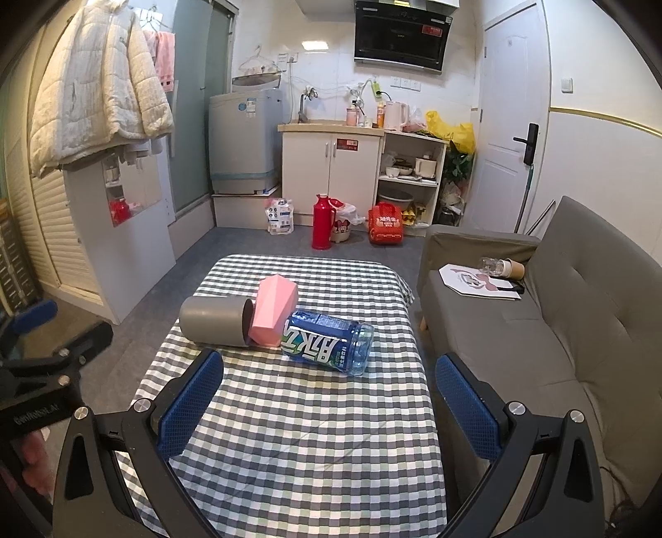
- Where in the image do you see a grey cup, and how far from the camera (in millimeters)?
- (215, 320), 319 mm
- depth of the blue-labelled plastic bottle
Report lengths in millimeters. Tell me briefly.
- The depth is 301 mm.
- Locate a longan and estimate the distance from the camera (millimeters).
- I can't answer that: there isn't a longan in the photo.
- Where in the image can you see a white cabinet?
- (120, 231)
